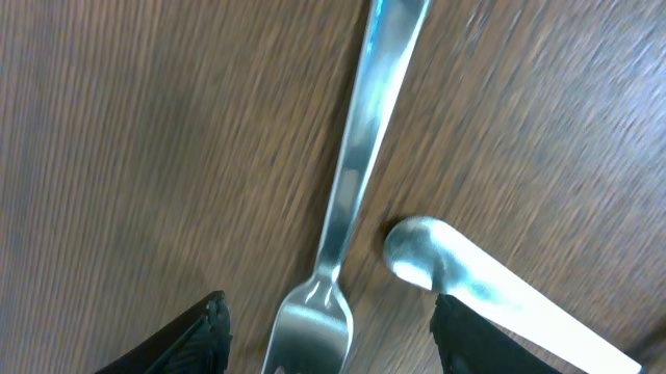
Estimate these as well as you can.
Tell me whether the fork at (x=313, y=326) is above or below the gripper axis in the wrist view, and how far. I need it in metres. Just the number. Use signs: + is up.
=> -0.015
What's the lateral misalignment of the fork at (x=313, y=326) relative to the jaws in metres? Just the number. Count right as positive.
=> -0.005
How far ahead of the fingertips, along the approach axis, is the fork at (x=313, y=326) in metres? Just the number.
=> 0.008
